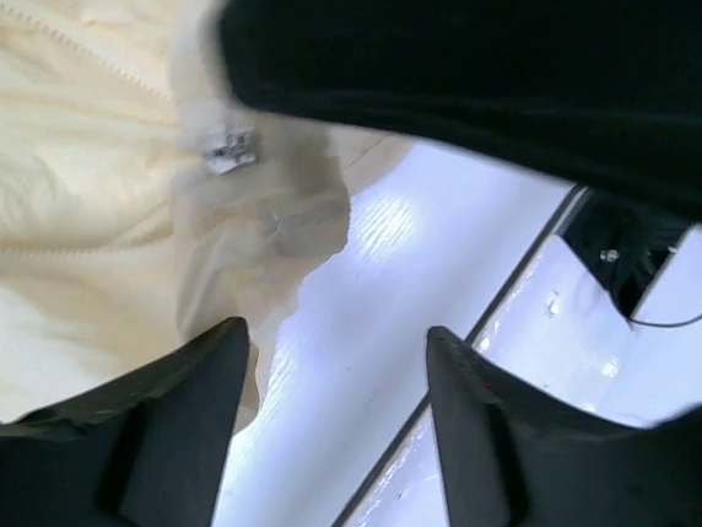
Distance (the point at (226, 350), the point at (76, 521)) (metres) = 0.07
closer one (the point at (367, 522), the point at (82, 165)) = point at (82, 165)
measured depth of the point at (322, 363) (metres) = 0.30
